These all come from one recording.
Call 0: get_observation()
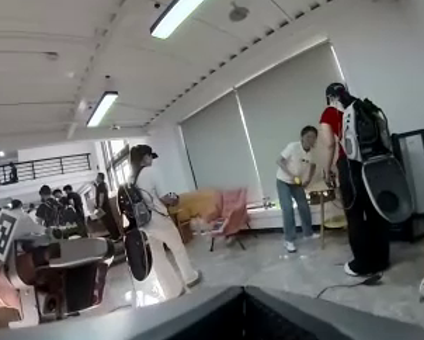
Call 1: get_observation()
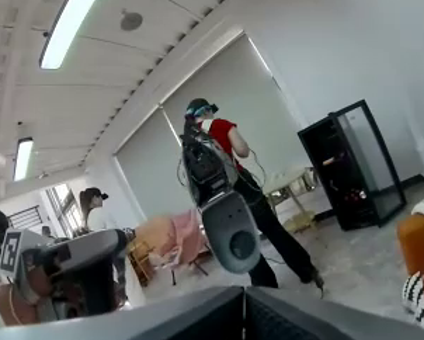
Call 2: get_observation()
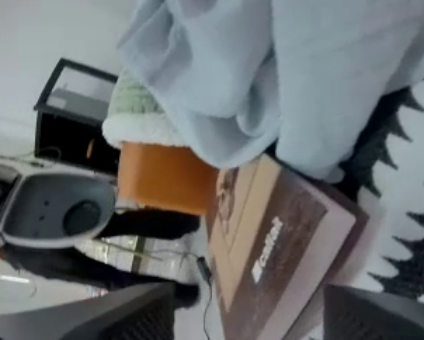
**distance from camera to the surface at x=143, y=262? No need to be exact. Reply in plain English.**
Maybe 207 centimeters.

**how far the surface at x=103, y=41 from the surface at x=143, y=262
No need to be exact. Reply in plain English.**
I'd say 204 centimeters.

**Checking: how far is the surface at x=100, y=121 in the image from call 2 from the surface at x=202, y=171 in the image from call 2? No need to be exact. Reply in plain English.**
About 112 centimeters, straight-line.

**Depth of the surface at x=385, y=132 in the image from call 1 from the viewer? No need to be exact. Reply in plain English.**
Its depth is about 166 centimeters.

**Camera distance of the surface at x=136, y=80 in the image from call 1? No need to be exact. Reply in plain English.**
302 centimeters from the camera.

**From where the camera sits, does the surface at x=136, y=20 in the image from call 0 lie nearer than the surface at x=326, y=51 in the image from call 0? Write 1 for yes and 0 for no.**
1

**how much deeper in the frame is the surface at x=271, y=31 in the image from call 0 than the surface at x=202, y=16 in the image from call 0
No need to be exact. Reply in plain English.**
46 centimeters farther.

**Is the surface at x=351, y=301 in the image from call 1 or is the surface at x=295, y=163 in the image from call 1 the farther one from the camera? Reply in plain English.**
The farther one is the surface at x=295, y=163 in the image from call 1.

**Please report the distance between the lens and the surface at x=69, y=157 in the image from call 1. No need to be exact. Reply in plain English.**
That's 400 centimeters.

